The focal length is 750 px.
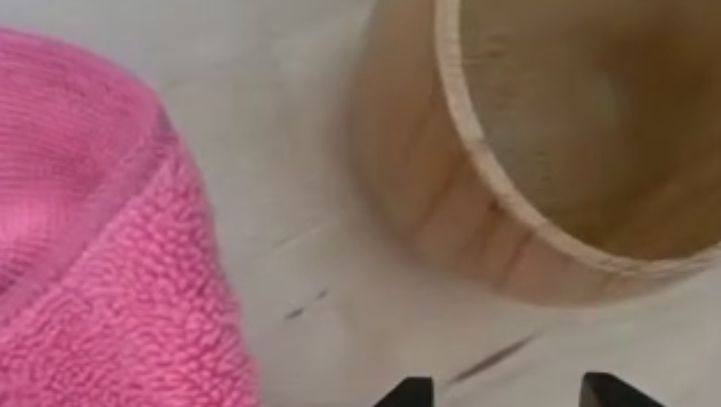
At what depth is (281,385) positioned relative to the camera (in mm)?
169

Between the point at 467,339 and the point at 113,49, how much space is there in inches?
4.23

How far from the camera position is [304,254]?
17.8 centimetres

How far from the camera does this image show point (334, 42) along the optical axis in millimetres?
193

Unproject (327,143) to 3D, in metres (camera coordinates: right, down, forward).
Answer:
(-0.008, -0.014, 0.187)

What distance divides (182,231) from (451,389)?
87 millimetres

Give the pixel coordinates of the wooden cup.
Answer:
(598, 74)

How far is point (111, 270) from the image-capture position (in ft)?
0.41

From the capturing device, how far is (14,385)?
121 mm

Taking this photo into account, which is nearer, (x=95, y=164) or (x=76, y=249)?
(x=76, y=249)

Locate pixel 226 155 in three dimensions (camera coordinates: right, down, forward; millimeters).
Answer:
(-31, -11, 177)

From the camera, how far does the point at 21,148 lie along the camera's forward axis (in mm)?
158

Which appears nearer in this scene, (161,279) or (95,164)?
(161,279)

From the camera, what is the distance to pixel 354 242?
183mm

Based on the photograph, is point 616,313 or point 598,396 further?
point 616,313

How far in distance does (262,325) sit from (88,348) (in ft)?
0.17

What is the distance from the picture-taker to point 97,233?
0.12m

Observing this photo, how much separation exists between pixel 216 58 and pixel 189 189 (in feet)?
0.21
